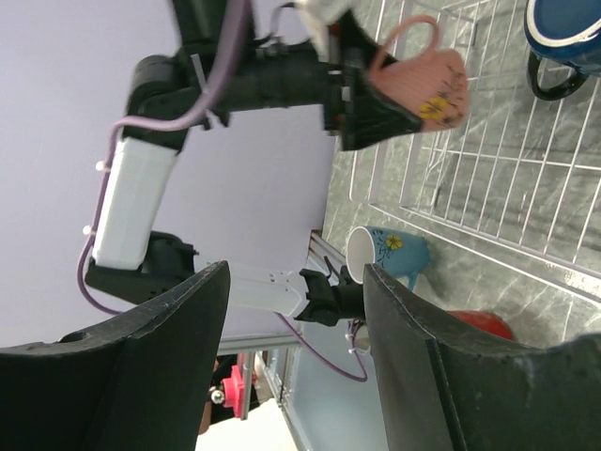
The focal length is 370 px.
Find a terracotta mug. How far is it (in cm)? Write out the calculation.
Pixel: (426, 84)
Edge pixels: (400, 104), (452, 49)
Span in pixels = √((452 - 400)² + (104 - 49)²) = 76 px
Physical span ≈ 7.3 cm
Distance from the camera = focal length × physical span / span in pixels = 370 × 7.3 / 76 = 35.5 cm
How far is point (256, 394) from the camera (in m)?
1.600
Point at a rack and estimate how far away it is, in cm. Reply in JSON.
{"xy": [503, 185], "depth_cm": 43.3}
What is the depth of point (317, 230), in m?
0.950
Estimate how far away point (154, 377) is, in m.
0.078
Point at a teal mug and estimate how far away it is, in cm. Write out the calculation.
Pixel: (401, 253)
Edge pixels: (346, 252), (428, 261)
Span in pixels = √((428 - 346)² + (261 - 252)²) = 82 px
Physical span ≈ 12.2 cm
Distance from the camera = focal length × physical span / span in pixels = 370 × 12.2 / 82 = 55.0 cm
